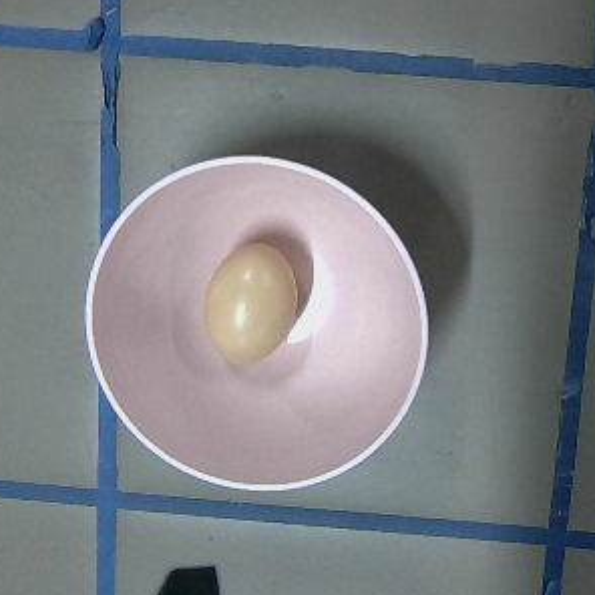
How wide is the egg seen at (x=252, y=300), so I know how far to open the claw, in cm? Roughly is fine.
Just about 4 centimetres.

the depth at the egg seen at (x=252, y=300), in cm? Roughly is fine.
Around 43 centimetres.

